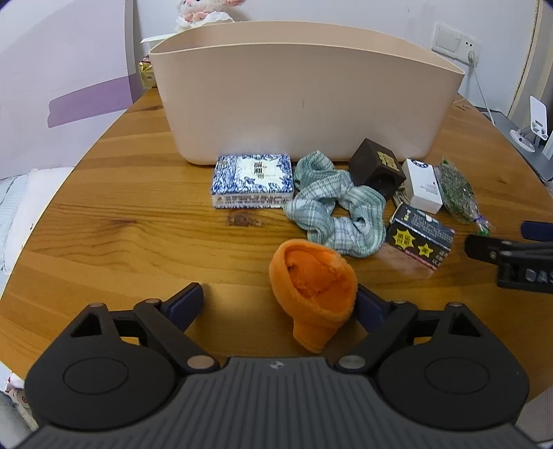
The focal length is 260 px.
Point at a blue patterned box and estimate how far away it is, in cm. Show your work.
Pixel: (246, 181)
Opposite edges: (212, 181), (292, 180)
Size in pixels = sqrt((292 - 212)^2 + (181 - 180)^2) = 80 px
Physical size ≈ 6.2 cm
Distance from the camera = focal length * physical size / size in pixels = 260 * 6.2 / 80 = 20.1 cm
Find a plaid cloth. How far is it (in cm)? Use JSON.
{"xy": [321, 184], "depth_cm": 17.3}
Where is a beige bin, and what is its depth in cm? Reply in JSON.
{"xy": [296, 89], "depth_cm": 17.4}
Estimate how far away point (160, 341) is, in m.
0.068
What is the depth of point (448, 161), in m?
0.218
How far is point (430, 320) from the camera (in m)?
0.083
